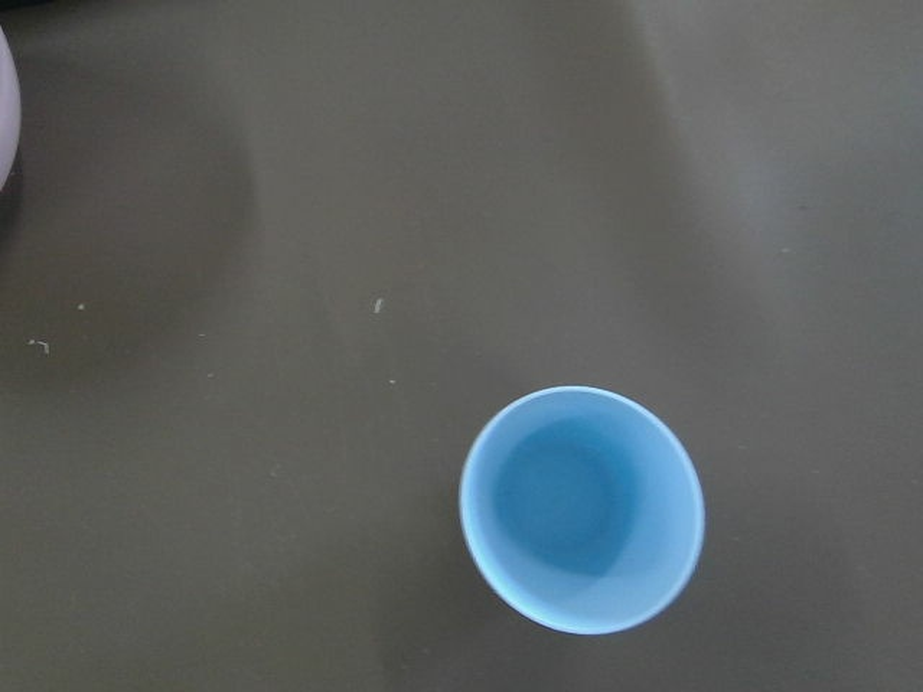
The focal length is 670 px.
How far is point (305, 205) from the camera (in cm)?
31.9
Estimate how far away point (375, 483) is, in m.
0.293
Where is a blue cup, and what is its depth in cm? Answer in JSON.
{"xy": [584, 508], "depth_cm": 26.4}
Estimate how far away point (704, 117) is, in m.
0.314
